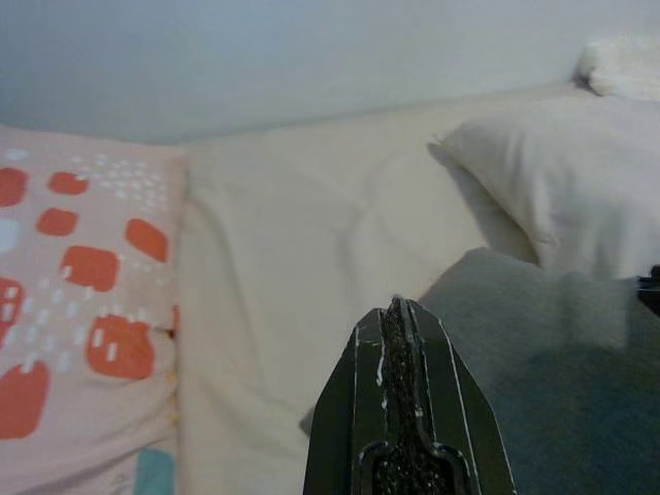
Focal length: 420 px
Input: which is deeper the spot at <151, 337> or the spot at <359, 141>
Output: The spot at <359, 141>.
Input: Nearer to camera: the spot at <79, 461>, or the spot at <535, 69>?
Output: The spot at <79, 461>.
Input: Say the depth of the spot at <581, 178>. No need to be exact.
Output: 481 millimeters.
Input: If you stretched a string from the spot at <359, 141> straight to the spot at <535, 69>, how long would it be? No need to be exact.
Output: 473 millimeters.
Input: The spot at <539, 134>: more than 400 millimeters from the lens or not?
Output: Yes.
Input: Taking 500 millimeters as the threshold, is the spot at <215, 144> beyond it from the camera?
Output: Yes.
